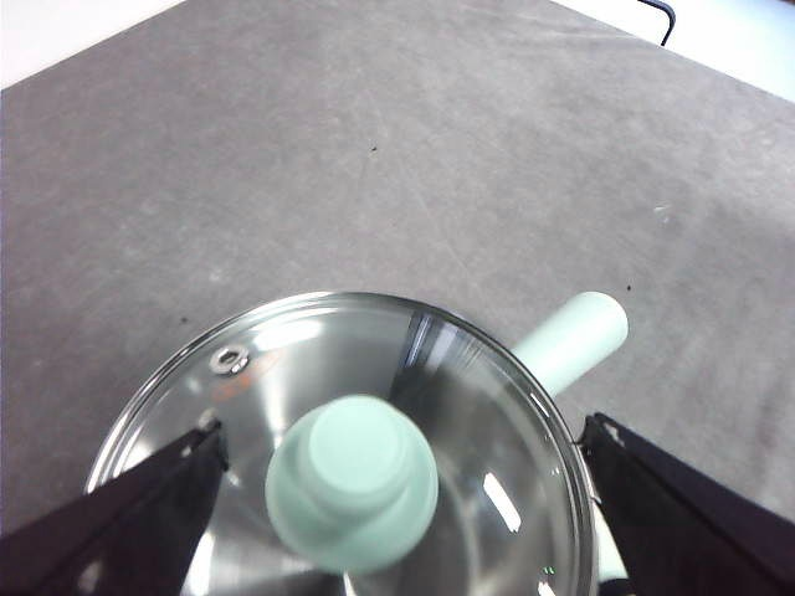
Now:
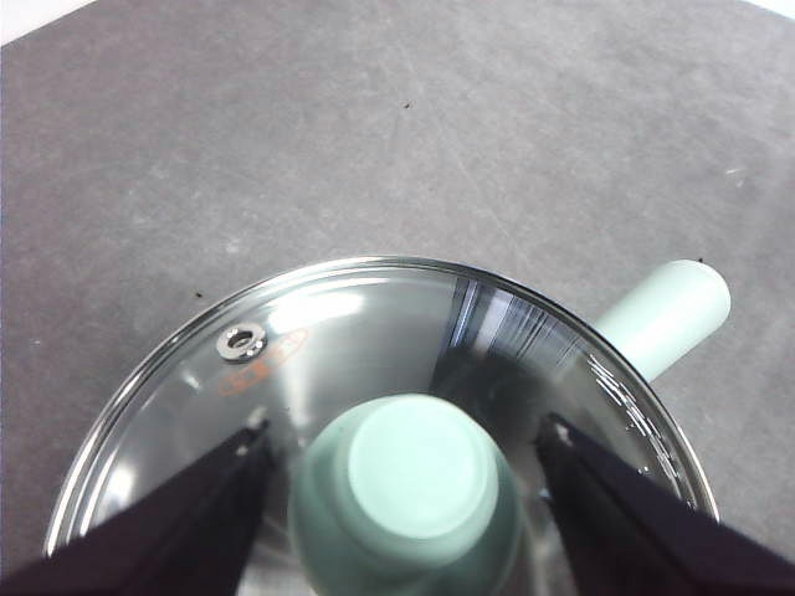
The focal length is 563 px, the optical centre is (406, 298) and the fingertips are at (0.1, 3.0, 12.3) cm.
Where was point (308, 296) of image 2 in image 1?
[283, 323]
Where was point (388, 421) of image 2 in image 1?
[338, 413]
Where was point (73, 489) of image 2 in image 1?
[102, 476]
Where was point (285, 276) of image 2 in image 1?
[264, 307]
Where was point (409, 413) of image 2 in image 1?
[353, 406]
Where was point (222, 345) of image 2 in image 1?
[215, 362]
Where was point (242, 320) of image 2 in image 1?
[230, 343]
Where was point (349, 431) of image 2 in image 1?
[310, 422]
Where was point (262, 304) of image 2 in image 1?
[246, 330]
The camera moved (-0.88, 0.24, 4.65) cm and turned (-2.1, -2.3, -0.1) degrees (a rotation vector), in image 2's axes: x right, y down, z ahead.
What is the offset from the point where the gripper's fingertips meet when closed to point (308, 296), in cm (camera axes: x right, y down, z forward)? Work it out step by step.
Same point in image 1: (283, 323)
Lens distortion: small
With the camera's turn undone = (283, 323) rotated by (2.1, 2.3, 0.1) degrees = (307, 302)
Shift in y = 302 - 296 = 6 px, too small to triangulate
Depth ≈ 17.1 cm
Right of the camera = (x - centre x) * depth / focal length = (308 - 406) * 17.1 / 563 = -3.0 cm
Down from the camera = (y - centre y) * depth / focal length = (296 - 298) * 17.1 / 563 = -0.1 cm
Offset = (right, down, depth) - fingertips = (-3.0, -0.1, 17.1) - (0.1, 3.0, 12.3) = (-3.1, -3.1, 4.8) cm
Would closing now pinch that exact spot? no
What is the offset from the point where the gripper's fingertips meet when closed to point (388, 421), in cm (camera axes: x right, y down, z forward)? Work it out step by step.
Same point in image 1: (338, 413)
Lens distortion: small
With the camera's turn undone = (338, 413) rotated by (2.1, 2.3, 0.1) degrees = (361, 391)
Shift in y = 391 - 421 = -30 px
Pixels from centre = 391 - 298 = 93 px
Depth = (focal length * move down - pixels from centre * move ahead) / shift = (563 * 0.24 - 93 * 4.65) / (-30) = (135.12 - 432.45) / (-30) = -297.33 / (-30) = 9.9 cm
Right of the camera = (x - centre x) * depth / focal length = (388 - 406) * 9.9 / 563 = -0.3 cm
Down from the camera = (y - centre y) * depth / focal length = (421 - 298) * 9.9 / 563 = 2.2 cm
Offset = (right, down, depth) - fingertips = (-0.3, 2.2, 9.9) - (0.1, 3.0, 12.3) = (-0.4, -0.8, -2.4) cm
Would closing now pinch that exact spot? maybe
